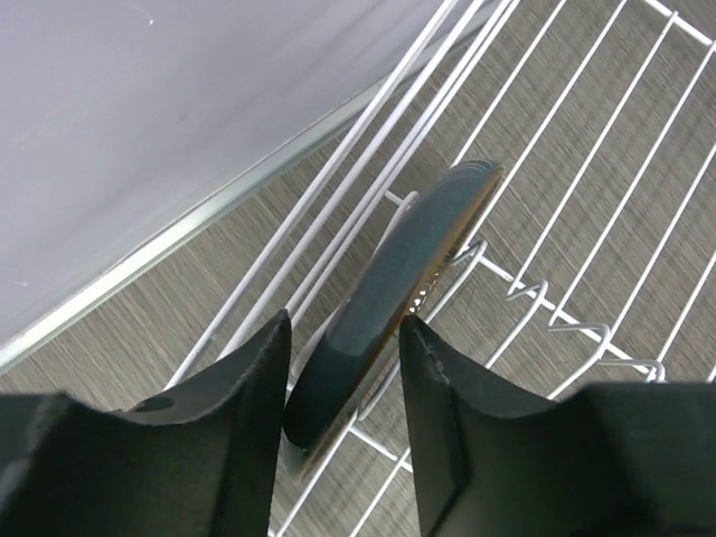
* **the side wall seen at x=145, y=123 camera range:** 175 millimeters.
* **nearer item, the spot at x=276, y=515 vs the blue-grey plate seen at x=386, y=297:** The blue-grey plate seen at x=386, y=297.
* **d(the blue-grey plate seen at x=386, y=297, the side wall seen at x=145, y=123):** 127 millimeters.
* **the spot at x=429, y=123 depth (from camera):** 257 millimeters.
* **the spot at x=691, y=228 ↔ the spot at x=467, y=514 distance:** 274 millimeters.
* **range to the spot at x=558, y=314:** 254 millimeters.
* **3D dist the spot at x=276, y=515 to the spot at x=558, y=314:** 191 millimeters.
